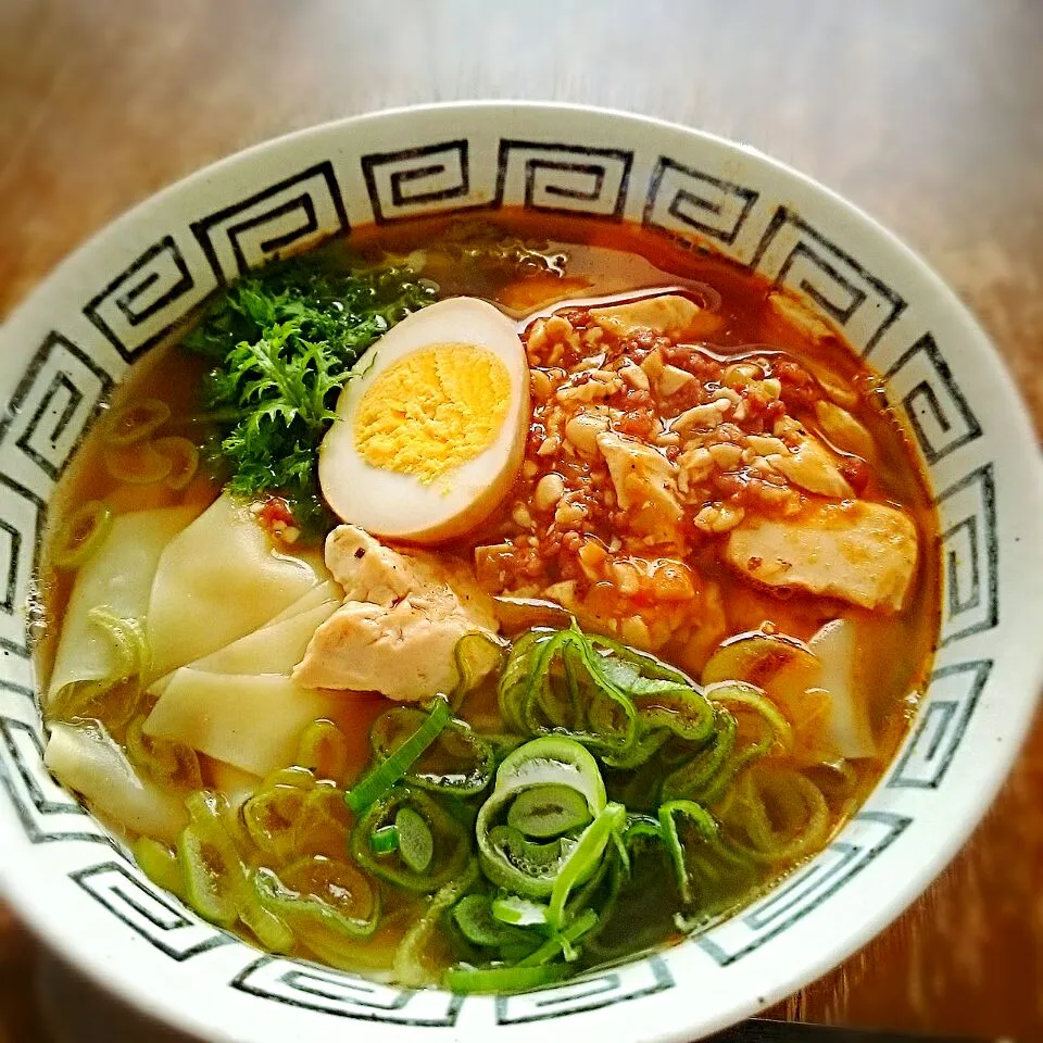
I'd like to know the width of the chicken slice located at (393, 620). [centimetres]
3.8 centimetres
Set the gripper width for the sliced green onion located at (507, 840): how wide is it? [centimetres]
About 2.3 centimetres across.
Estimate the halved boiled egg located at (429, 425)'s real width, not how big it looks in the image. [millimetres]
Around 40 millimetres, I'd say.
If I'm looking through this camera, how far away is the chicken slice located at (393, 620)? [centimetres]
Estimated at 31.2 centimetres.
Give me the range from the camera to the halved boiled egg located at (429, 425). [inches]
Approximately 13.1 inches.
